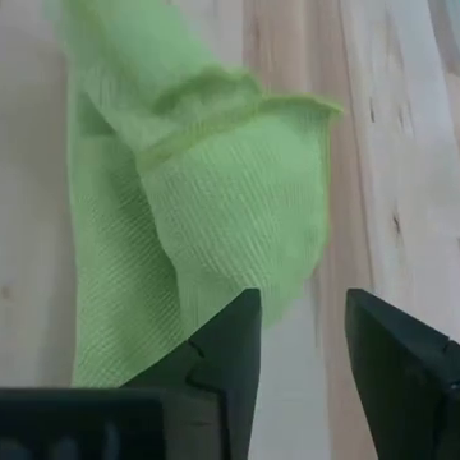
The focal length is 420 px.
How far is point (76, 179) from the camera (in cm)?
15.1
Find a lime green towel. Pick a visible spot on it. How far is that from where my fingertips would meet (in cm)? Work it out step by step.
Where the fingertips would meet: at (304, 302), depth ≈ 10.9 cm
Lime green towel: at (198, 151), depth ≈ 11.8 cm
Ahead = object depth − fingertip depth = 11.8 − 10.9 = 0.9 cm
Right of the fingertips ≈ -2.9 cm
Down from the fingertips ≈ -4.1 cm
Distance = √(ahead² + right² + down²) = √(0.9² + (-2.9)² + (-4.1)²) = 5.1 cm
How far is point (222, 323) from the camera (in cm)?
8.0
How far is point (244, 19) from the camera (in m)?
0.25
